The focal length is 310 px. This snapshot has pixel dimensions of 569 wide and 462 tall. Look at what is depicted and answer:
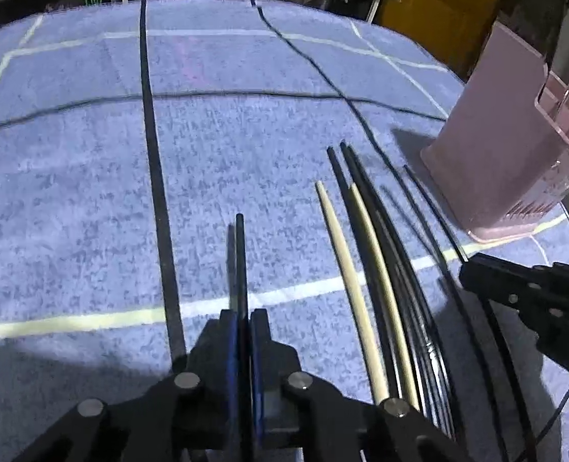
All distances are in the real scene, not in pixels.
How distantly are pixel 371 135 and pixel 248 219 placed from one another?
0.139 meters

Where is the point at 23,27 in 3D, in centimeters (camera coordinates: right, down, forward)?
(-34.5, -29.3, 24.7)

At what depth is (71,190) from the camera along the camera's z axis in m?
0.139

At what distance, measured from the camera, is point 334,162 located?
0.676 feet

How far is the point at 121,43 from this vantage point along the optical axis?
24.5 cm

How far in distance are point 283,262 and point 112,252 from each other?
0.272 feet

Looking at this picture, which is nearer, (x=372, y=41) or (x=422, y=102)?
(x=422, y=102)

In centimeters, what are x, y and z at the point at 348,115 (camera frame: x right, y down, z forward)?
(5.5, -9.5, 24.4)

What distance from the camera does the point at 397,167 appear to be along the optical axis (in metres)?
0.226

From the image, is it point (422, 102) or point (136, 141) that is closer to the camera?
point (136, 141)

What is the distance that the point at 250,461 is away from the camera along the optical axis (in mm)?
97

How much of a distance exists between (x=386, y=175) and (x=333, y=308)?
11.5 cm

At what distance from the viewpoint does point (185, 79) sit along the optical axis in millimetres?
223

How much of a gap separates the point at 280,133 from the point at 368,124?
85mm

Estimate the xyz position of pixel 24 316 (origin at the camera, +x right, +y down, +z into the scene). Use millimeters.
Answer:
(-112, 38, 98)

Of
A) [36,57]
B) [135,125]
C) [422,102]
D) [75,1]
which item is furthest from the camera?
[75,1]

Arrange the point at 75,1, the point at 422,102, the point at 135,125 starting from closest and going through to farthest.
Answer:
the point at 135,125
the point at 422,102
the point at 75,1

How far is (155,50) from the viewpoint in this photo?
247mm

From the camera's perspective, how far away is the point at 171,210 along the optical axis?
0.152 meters

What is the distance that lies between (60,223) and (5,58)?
0.903 feet

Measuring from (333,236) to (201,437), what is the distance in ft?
0.415

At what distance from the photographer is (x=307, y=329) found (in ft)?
0.451

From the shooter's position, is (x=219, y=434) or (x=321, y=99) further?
(x=321, y=99)
